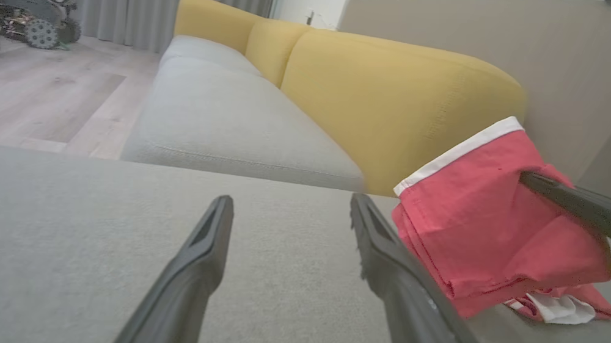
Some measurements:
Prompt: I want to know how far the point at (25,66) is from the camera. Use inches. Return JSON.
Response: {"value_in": 63}

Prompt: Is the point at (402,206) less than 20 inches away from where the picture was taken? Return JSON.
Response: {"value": true}

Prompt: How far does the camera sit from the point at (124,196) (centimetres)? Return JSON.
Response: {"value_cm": 32}

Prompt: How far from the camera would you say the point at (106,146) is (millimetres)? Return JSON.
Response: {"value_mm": 1113}

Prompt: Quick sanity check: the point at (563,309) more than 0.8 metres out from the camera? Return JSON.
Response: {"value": false}

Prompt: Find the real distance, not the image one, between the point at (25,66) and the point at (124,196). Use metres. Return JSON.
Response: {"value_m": 2.02}

